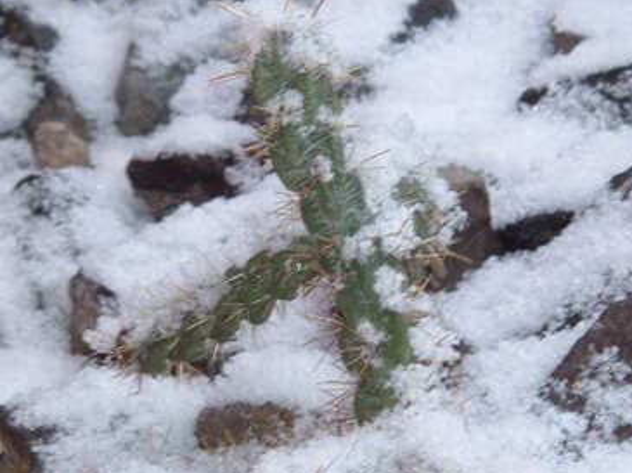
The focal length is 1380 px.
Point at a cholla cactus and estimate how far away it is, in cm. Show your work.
Location: (322, 241)
Edges: (298, 33), (357, 418)
Apparent size = √((357 − 298)² + (418 − 33)²) = 389 px
Physical size ≈ 11.6 cm
Distance from the camera = focal length × physical size ÷ apparent size = 1380 × 11.6 ÷ 389 = 41.2 cm
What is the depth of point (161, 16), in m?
0.62
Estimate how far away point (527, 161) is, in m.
0.53
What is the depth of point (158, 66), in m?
0.61
